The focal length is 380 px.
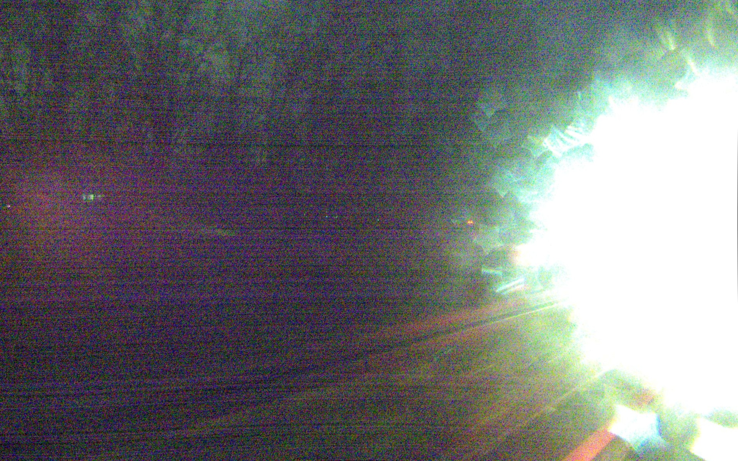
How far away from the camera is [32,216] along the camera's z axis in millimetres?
3288

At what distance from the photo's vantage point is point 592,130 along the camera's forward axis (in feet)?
118

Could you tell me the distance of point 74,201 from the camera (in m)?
3.63

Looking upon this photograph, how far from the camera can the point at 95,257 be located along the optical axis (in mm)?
3777

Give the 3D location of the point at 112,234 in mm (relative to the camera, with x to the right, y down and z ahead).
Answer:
(-2334, 74, 3532)

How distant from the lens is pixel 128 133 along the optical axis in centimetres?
400

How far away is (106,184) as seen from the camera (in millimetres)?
3723

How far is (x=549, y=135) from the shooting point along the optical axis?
33.0m

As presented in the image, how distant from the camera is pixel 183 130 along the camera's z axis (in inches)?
163

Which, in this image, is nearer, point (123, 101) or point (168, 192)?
point (123, 101)

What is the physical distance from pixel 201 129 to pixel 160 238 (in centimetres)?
126

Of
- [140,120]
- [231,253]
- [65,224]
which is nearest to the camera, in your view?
[65,224]

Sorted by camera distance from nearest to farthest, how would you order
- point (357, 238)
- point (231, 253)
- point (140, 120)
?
point (140, 120)
point (231, 253)
point (357, 238)

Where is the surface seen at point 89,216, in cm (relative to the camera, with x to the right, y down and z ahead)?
(-248, -9, 345)

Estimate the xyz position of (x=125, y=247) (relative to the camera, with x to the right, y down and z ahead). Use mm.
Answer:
(-2245, 192, 3591)

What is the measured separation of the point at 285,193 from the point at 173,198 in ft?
4.26

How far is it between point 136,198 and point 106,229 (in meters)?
0.47

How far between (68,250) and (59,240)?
71 centimetres

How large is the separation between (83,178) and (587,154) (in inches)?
1599

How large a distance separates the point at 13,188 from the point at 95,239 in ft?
3.02

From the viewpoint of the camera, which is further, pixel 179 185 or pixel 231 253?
pixel 231 253

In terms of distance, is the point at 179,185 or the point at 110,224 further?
the point at 179,185

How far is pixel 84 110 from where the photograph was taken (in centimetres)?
374
